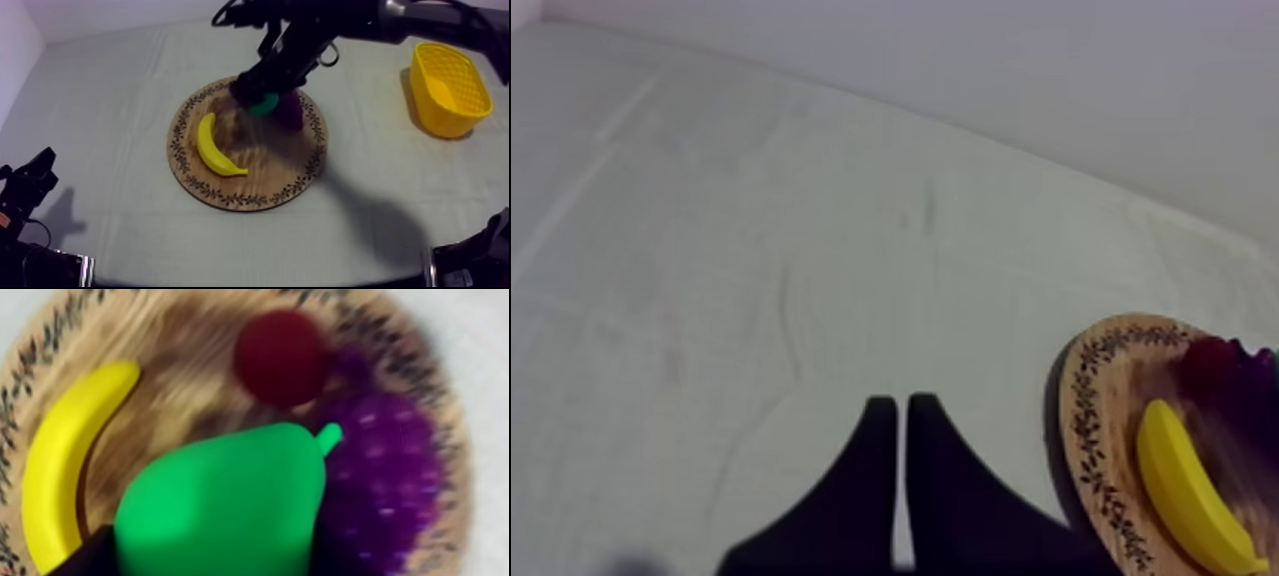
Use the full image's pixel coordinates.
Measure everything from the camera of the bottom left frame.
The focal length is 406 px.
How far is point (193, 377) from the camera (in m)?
0.220
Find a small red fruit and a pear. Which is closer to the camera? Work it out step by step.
Small red fruit: at (282, 355), depth: about 17.5 cm
Pear: at (220, 523), depth: about 10.6 cm
Comparison: 10.6 < 17.5
Closer: pear
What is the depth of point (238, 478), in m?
0.114
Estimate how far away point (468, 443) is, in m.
0.201
